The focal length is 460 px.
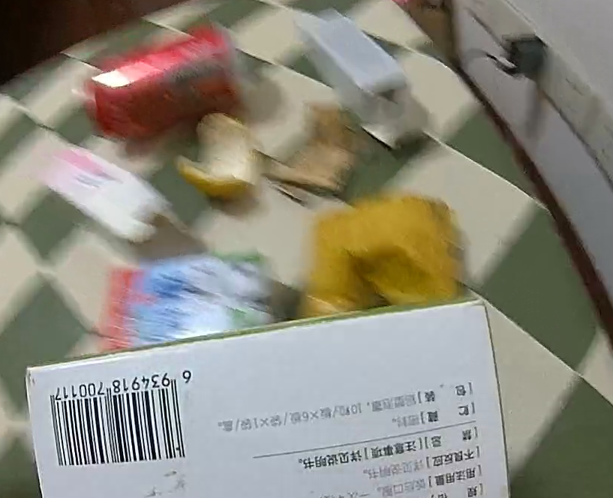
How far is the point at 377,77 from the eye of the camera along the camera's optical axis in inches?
11.63

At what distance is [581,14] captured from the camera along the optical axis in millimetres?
478

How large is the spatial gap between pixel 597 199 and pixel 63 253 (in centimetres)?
66.8

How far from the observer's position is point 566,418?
203 mm

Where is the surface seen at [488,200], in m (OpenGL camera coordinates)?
(0.114, 0.034, -0.276)

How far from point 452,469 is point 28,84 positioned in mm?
559

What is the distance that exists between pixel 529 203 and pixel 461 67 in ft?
2.381

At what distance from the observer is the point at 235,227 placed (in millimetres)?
289

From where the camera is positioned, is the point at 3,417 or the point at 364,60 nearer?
the point at 3,417

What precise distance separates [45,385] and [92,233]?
0.844 feet

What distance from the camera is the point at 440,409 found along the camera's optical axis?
7.0cm

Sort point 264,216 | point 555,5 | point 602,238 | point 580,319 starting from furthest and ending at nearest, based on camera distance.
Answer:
1. point 602,238
2. point 555,5
3. point 264,216
4. point 580,319

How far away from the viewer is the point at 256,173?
30.2 cm

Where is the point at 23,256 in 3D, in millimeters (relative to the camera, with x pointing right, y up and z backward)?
(-214, 3, -306)

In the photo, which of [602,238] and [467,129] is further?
[602,238]

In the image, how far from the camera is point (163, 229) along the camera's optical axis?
256 millimetres

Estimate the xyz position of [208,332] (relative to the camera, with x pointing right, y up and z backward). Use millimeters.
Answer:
(-47, -40, -217)

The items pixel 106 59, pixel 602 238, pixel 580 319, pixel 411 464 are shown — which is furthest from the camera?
pixel 602 238

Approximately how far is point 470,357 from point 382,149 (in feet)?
0.820

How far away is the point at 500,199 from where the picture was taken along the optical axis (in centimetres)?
27.6

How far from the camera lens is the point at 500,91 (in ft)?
2.517

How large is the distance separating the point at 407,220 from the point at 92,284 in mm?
202
